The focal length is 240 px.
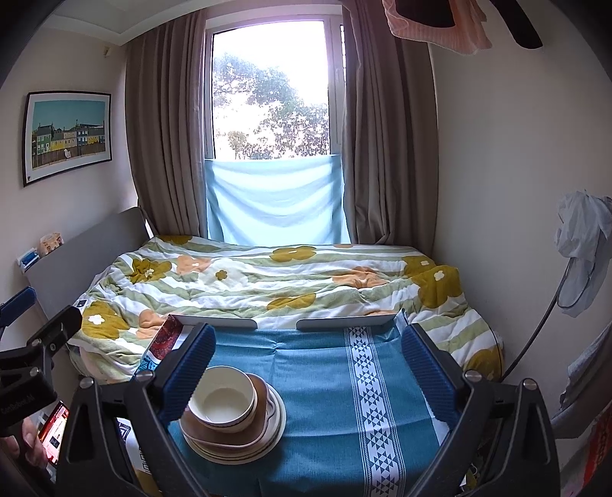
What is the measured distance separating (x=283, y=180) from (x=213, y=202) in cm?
55.4

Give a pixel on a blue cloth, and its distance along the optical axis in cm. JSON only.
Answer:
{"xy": [318, 382], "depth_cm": 44.1}

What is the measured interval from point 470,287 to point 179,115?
6.668 ft

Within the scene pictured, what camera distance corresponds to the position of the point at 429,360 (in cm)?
8.8

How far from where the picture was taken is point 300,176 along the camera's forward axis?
5.129 feet

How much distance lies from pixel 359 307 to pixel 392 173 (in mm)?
911

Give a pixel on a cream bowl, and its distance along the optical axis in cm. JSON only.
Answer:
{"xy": [223, 398], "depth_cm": 34.1}

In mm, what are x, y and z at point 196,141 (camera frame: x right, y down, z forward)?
(-739, -792, 1288)

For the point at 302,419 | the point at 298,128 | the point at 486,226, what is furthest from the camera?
the point at 298,128

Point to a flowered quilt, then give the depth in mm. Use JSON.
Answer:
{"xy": [291, 275], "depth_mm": 1190}

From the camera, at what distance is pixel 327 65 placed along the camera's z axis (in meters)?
1.201

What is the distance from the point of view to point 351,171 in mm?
1432

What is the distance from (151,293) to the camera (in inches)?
37.74

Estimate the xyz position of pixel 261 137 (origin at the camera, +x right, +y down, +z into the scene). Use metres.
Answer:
(-0.326, -0.873, 1.471)

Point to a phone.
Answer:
(52,432)

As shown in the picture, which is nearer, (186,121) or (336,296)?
(336,296)

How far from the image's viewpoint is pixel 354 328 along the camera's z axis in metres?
0.576

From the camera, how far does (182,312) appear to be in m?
0.930

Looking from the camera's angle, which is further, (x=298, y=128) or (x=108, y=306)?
(x=298, y=128)

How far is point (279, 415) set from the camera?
13.06 inches

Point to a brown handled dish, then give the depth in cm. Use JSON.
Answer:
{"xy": [245, 432], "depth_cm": 27.9}

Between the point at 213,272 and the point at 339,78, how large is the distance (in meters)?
1.499
